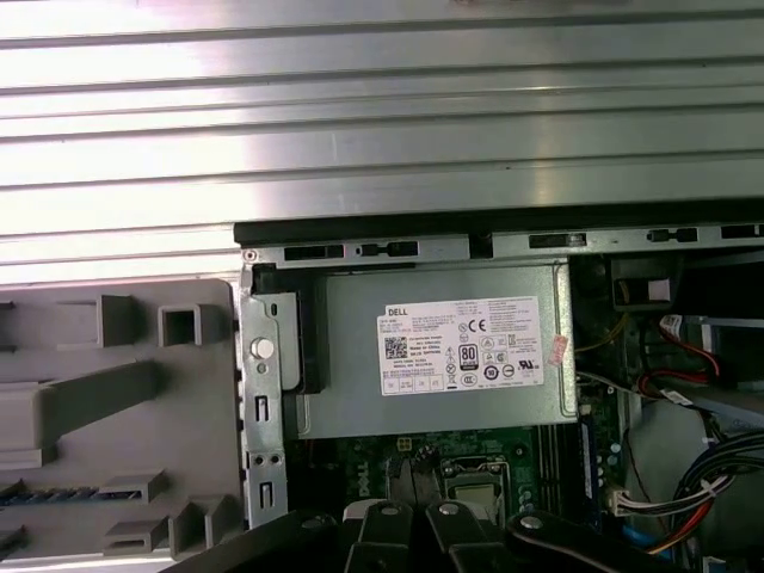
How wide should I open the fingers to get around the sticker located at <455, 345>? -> roughly 1.7 inches
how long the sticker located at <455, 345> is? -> roughly 3.0 inches
